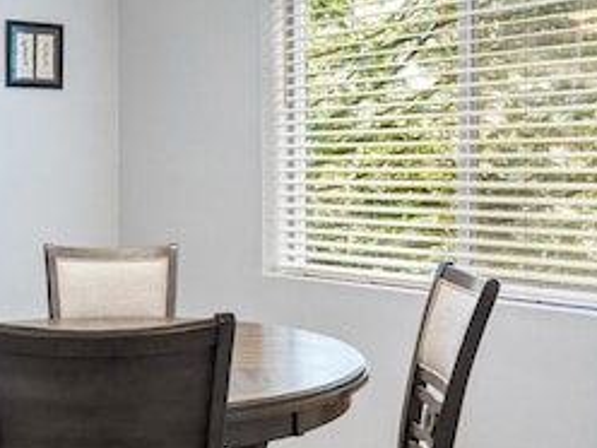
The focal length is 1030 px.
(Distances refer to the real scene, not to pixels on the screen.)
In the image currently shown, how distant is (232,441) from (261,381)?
8.5 inches

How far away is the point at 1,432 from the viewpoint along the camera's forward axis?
5.42 ft

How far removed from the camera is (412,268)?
131 inches

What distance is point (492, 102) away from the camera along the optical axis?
3084 mm

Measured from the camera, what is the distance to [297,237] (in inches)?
146

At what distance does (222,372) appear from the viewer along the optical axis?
5.50ft

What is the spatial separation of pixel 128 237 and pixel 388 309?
145 centimetres

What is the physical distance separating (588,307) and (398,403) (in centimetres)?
70

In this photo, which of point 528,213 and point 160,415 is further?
point 528,213

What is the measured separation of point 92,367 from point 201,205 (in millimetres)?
2401

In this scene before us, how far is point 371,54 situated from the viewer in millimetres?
3421

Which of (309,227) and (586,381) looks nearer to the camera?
(586,381)

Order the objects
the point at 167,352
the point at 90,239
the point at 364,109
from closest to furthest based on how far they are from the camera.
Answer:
the point at 167,352 → the point at 364,109 → the point at 90,239

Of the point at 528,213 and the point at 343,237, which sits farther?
the point at 343,237

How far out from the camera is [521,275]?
9.96 feet

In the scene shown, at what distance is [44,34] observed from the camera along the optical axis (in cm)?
407

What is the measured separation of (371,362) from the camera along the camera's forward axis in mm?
3337

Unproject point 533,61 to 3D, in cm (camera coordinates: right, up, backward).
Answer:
(64, 45, -298)

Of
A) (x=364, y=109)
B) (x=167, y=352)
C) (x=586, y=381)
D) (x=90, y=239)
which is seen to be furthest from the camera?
(x=90, y=239)

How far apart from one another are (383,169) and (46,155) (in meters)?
1.48

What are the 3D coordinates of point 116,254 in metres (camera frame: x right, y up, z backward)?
(-0.55, -0.09, -3.08)

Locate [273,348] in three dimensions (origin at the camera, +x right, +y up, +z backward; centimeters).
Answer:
(-6, -30, -249)

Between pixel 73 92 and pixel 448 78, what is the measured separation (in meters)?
1.70
